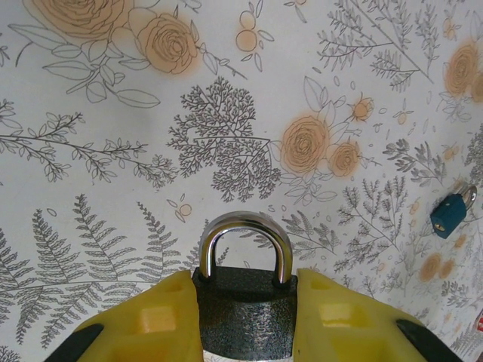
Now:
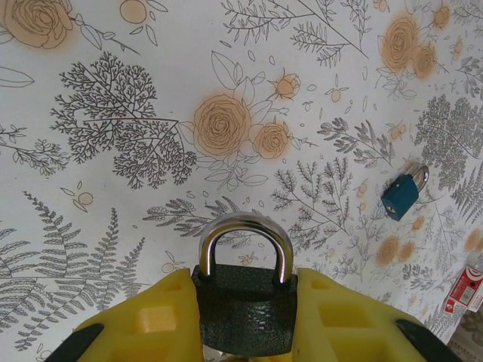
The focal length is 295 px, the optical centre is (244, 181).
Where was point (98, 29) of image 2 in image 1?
[216, 56]
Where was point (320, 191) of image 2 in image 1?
[379, 207]
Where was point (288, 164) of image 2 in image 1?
[355, 182]
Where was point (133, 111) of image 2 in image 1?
[234, 131]
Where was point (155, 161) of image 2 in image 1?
[247, 177]
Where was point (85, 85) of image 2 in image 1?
[199, 106]
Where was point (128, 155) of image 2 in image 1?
[225, 171]
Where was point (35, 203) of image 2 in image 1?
[144, 213]
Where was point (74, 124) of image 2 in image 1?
[185, 142]
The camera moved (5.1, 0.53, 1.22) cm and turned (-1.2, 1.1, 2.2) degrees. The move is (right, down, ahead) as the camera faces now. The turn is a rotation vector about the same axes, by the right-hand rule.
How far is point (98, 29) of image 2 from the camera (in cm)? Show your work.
Same point in image 1: (216, 56)
Lens distortion: small
Without the rotation = (216, 56) rotated by (1.2, -1.1, -2.2) degrees = (205, 50)
Disparity in x = 205 − 98 = 107 px
Pixels from centre = 205 − 244 = -39 px
Depth = (focal length × move right − pixels from centre × move ahead) ÷ disparity = (295 × 5.1 − (-39) × 1.22) ÷ 107 = (1504.5 − (-47.58)) ÷ 107 = 1552.08 ÷ 107 = 14.5 cm
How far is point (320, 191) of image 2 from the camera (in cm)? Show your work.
Same point in image 1: (379, 207)
Lens distortion: small
Without the rotation = (379, 207) rotated by (1.2, -1.1, -2.2) degrees = (373, 196)
Disparity in x = 373 − 320 = 53 px
Pixels from centre = 373 − 244 = 129 px
Depth = (focal length × move right − pixels from centre × move ahead) ÷ disparity = (295 × 5.1 − 129 × 1.22) ÷ 53 = (1504.5 − 157.38) ÷ 53 = 1347.12 ÷ 53 = 25.4 cm
